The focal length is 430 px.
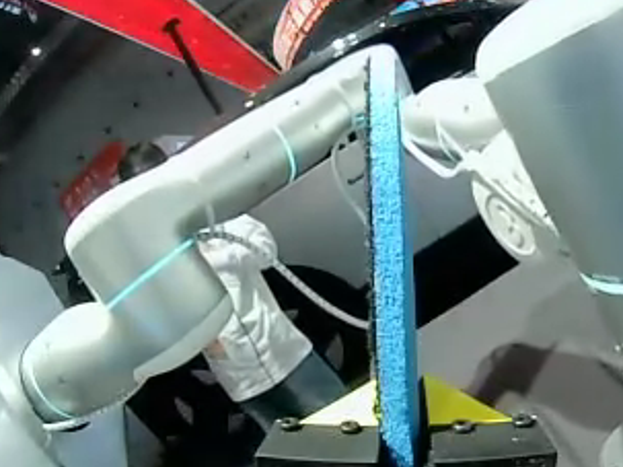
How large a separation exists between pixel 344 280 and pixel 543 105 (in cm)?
271.7

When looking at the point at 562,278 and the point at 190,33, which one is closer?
the point at 562,278

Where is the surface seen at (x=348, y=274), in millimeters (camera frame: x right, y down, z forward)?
(236, 264, 2808)

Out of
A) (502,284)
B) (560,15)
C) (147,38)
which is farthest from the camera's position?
(147,38)

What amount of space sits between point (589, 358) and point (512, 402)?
0.136 m

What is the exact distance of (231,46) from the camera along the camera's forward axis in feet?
20.900

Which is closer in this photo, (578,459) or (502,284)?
(578,459)

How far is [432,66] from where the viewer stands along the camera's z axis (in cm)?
251.9

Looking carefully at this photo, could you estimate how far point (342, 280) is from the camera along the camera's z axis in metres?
2.818

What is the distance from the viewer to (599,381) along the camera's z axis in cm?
48.1

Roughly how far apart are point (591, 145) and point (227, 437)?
3.548 metres

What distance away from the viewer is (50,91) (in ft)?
19.396

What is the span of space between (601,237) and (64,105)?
744.7cm

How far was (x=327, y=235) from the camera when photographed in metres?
2.764

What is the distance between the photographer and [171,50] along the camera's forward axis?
6240mm

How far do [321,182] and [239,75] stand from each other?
4.522 metres

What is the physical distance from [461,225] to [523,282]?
6.036 feet

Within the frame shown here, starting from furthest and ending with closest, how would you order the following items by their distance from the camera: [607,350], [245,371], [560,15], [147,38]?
[147,38]
[245,371]
[607,350]
[560,15]

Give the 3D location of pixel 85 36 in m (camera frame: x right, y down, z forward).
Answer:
(-3.570, -2.843, 5.479)

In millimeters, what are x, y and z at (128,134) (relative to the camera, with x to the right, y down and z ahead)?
(-2881, -1461, 6223)

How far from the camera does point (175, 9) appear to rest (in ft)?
19.406

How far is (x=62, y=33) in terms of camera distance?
516.6cm

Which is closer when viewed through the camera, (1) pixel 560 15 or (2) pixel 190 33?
(1) pixel 560 15
